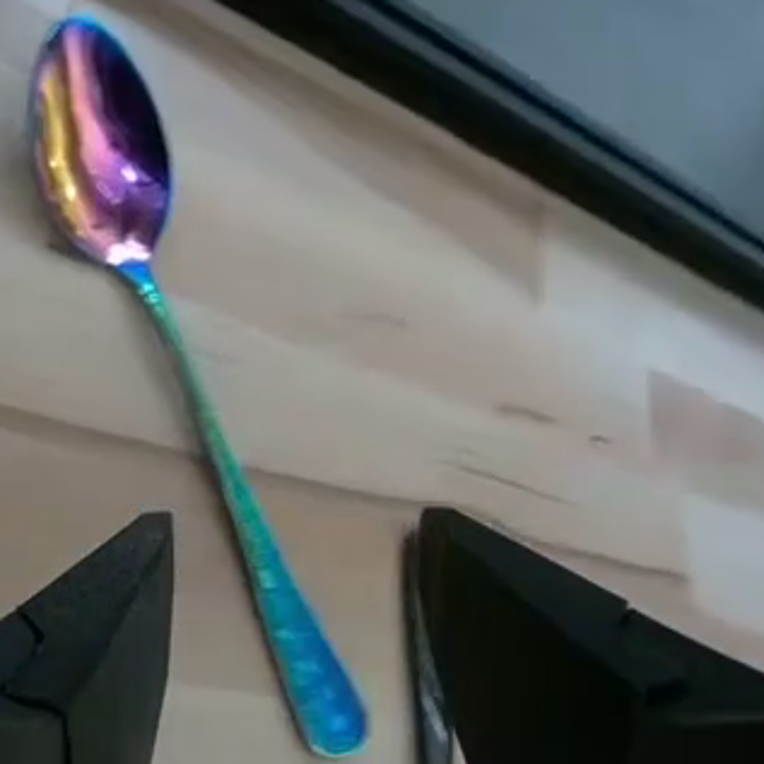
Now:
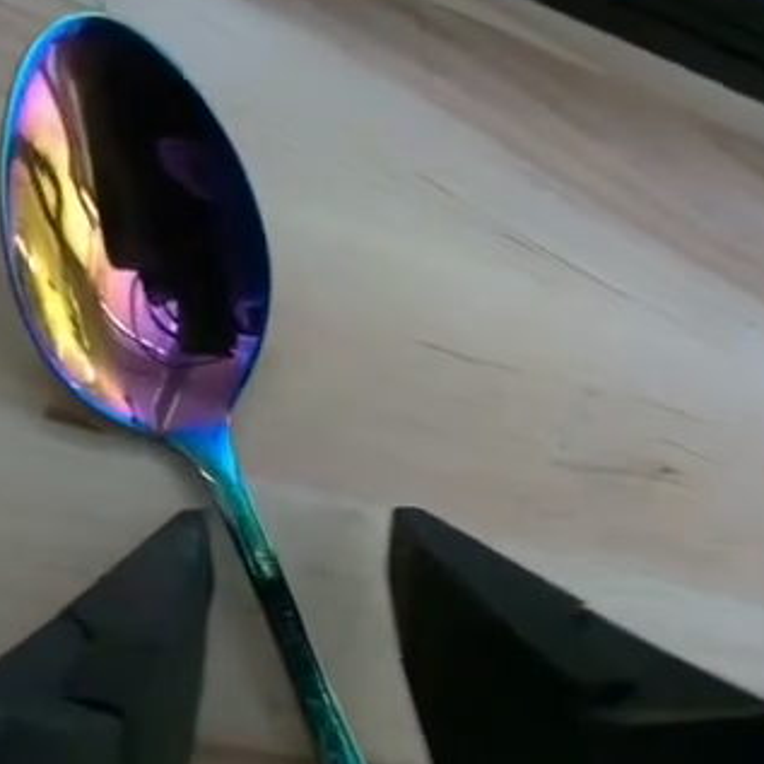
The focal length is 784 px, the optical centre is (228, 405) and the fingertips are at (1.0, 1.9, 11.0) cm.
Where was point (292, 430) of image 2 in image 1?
[188, 273]
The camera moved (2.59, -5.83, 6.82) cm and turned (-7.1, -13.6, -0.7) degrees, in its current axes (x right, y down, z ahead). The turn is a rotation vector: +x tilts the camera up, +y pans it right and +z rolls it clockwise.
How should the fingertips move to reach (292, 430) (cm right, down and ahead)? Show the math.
In image 1: (188, 273)
Lens distortion: small
With the camera's turn undone = (188, 273) rotated by (7.1, 13.6, 0.7) degrees = (380, 168)
Shift in y = 168 − 430 = -262 px
Pixels from centre = 168 − 405 = -237 px
Depth = (focal length × move down − pixels from centre × move ahead) ÷ shift = (784 × (-5.83) − (-237) × 6.82) ÷ (-262) = (-4570.72 − (-1616.34)) ÷ (-262) = -2954.38 ÷ (-262) = 11.3 cm
Right of the camera = (x − centre x) × depth ÷ focal length = (292 − 228) × 11.3 ÷ 784 = 0.9 cm
Down from the camera = (y − centre y) × depth ÷ focal length = (430 − 405) × 11.3 ÷ 784 = 0.4 cm
Offset = (right, down, depth) − fingertips = (0.9, 0.4, 11.3) − (1.0, 1.9, 11.0) = (-0.1, -1.5, 0.3) cm
Between the fingers? maybe
